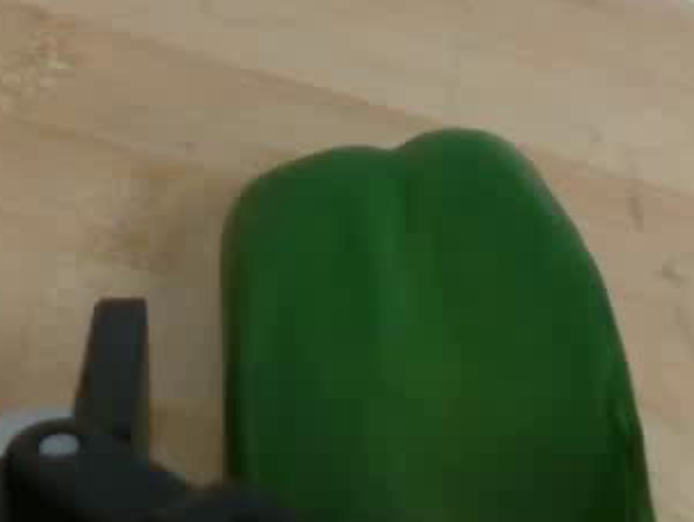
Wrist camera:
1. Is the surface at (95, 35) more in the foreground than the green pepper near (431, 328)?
no
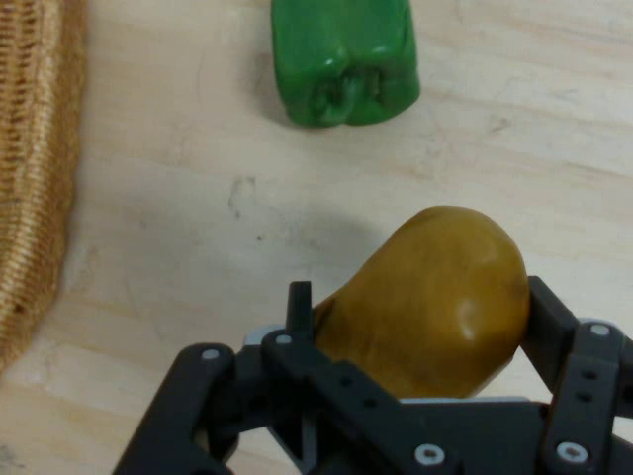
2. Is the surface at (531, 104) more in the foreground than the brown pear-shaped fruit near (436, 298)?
no
